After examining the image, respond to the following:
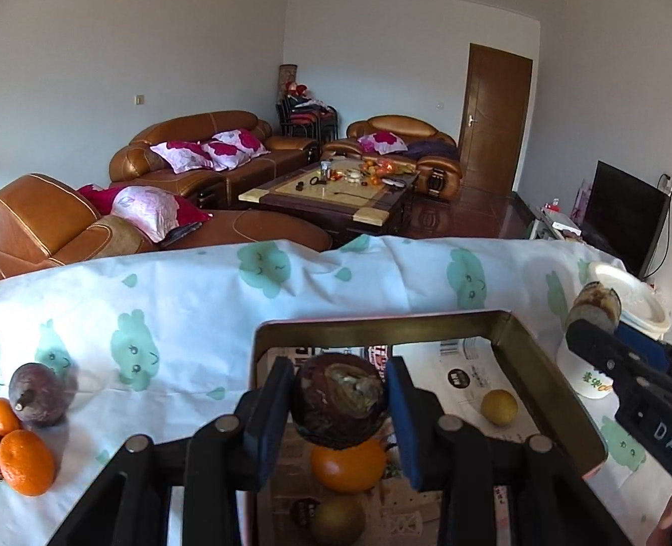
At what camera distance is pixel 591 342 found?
0.12 m

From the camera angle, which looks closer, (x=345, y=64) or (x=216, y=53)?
(x=216, y=53)

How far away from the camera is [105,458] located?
129 millimetres

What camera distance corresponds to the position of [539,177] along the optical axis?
3.04 metres

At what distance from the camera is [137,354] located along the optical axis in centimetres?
19.5

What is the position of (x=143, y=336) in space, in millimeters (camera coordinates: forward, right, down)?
(196, -145, 46)

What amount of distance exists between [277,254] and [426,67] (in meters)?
4.35

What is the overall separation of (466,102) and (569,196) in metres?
2.02

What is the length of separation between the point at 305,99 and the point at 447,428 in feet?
13.99

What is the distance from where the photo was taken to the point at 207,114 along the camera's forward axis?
2593 millimetres

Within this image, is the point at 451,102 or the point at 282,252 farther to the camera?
the point at 451,102

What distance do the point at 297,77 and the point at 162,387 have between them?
4743 mm

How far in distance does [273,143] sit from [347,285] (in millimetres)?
3398

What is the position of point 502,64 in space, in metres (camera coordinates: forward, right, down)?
(3.000, 2.244, -2.873)

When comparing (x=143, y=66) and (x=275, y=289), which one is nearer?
(x=275, y=289)

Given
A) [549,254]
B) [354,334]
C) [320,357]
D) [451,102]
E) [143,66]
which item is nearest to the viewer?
[320,357]

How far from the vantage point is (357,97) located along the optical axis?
149.08 inches

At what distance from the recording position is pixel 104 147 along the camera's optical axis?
5.894ft

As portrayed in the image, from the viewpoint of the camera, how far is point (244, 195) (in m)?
1.59

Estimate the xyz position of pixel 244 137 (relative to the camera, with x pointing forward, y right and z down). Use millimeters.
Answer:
(2735, -901, -1340)

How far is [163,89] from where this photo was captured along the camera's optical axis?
84.37 inches

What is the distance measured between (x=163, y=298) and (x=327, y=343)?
5.04 inches

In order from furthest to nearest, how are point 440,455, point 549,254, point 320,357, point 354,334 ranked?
1. point 549,254
2. point 354,334
3. point 320,357
4. point 440,455
